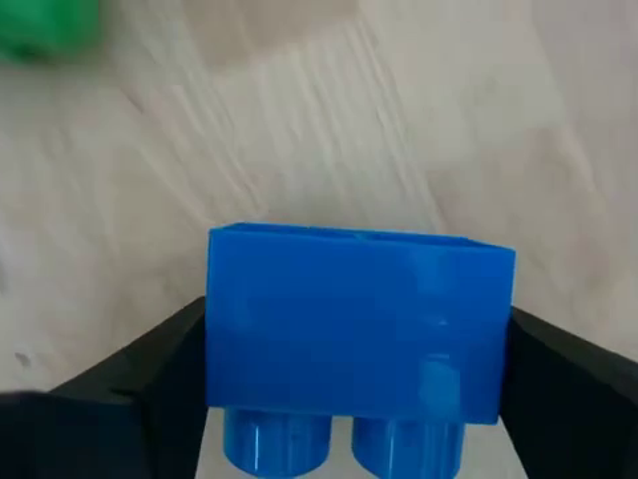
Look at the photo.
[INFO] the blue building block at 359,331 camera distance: 8.3 cm
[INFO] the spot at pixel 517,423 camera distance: 8.8 cm
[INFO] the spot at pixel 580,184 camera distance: 12.8 cm
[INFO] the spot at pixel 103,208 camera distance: 12.5 cm
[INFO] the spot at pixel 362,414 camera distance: 8.4 cm
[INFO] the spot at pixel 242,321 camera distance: 8.3 cm
